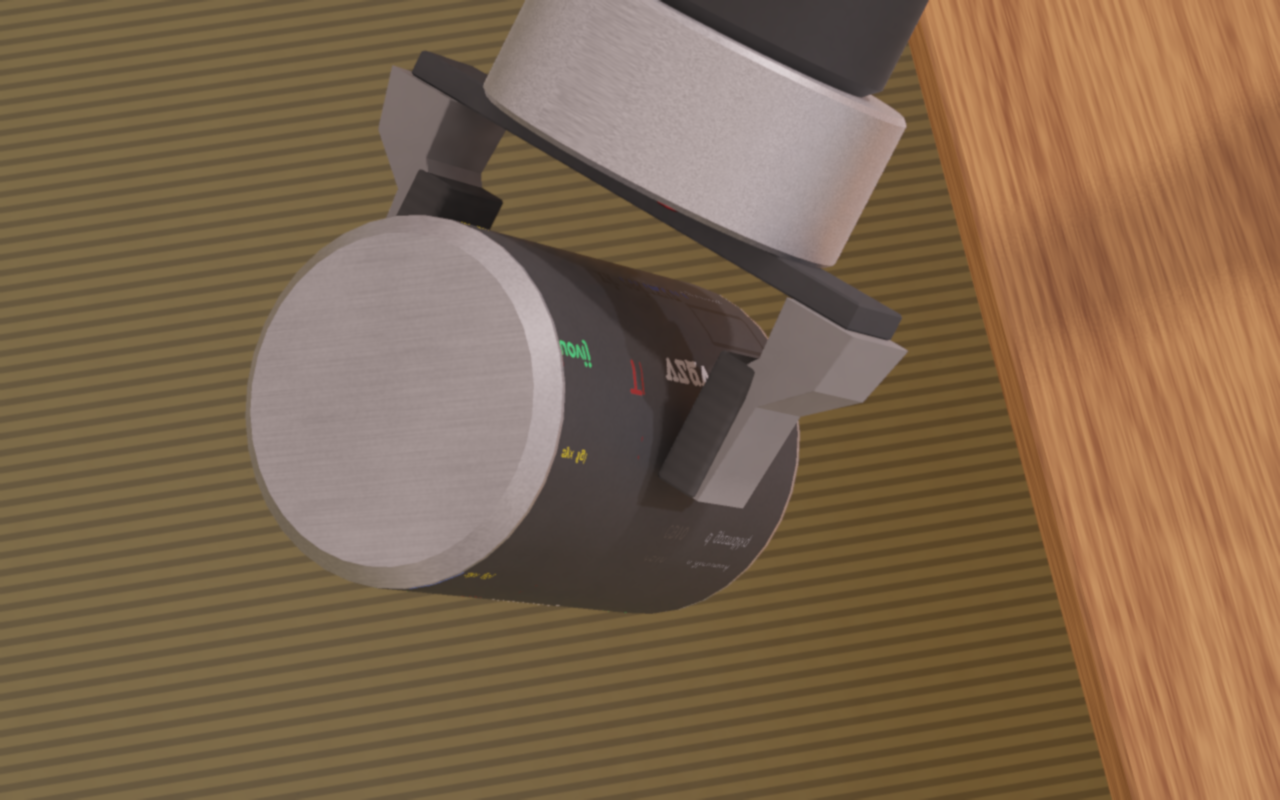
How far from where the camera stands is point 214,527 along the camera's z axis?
190.8 cm

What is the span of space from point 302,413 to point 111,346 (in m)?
1.241

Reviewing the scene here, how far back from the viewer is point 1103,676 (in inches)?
44.14

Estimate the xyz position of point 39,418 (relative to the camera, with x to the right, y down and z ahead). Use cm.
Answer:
(-31.3, 1.0, 193.8)

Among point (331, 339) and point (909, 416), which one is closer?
point (331, 339)

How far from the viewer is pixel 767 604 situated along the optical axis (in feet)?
6.195

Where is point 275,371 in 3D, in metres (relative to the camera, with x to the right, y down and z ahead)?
(-0.073, -0.006, 0.742)

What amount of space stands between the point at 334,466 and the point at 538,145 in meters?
0.085

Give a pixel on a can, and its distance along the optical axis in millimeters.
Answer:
(498,421), 716 millimeters

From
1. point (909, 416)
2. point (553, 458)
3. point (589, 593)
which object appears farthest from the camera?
point (909, 416)

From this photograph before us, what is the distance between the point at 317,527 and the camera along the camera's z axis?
734 millimetres

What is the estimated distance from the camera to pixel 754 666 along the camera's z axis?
73.67 inches

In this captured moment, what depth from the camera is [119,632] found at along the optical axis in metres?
1.878

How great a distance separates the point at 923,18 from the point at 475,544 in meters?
0.559

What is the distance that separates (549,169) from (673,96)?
1.295 metres

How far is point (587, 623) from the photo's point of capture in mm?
1882

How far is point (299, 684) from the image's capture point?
1.864 m

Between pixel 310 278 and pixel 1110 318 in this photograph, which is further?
pixel 1110 318
